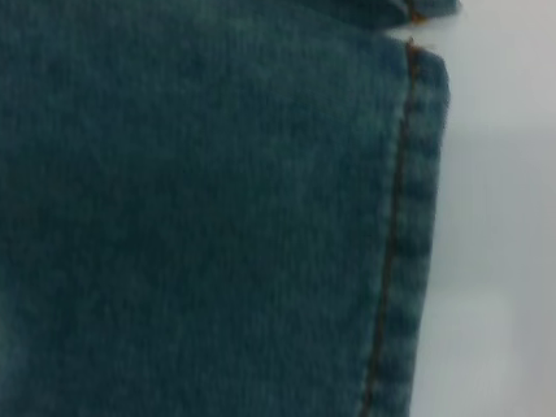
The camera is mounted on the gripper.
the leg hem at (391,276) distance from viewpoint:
24.2 cm
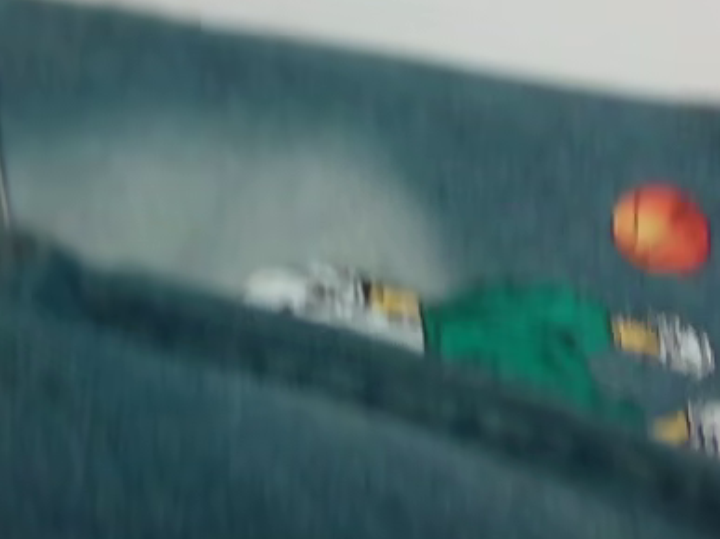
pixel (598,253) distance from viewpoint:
32.2 cm
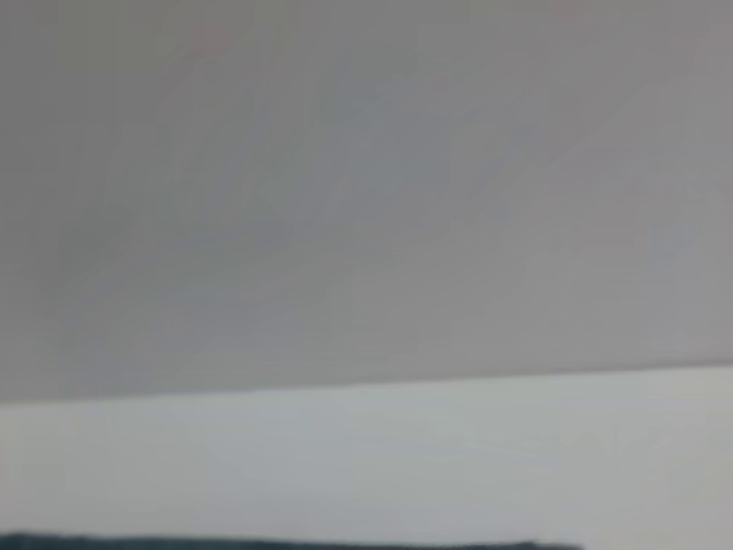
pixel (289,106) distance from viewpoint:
37.1 cm
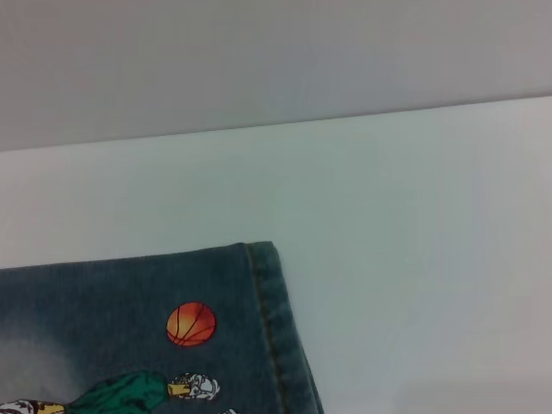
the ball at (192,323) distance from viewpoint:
33.4 cm
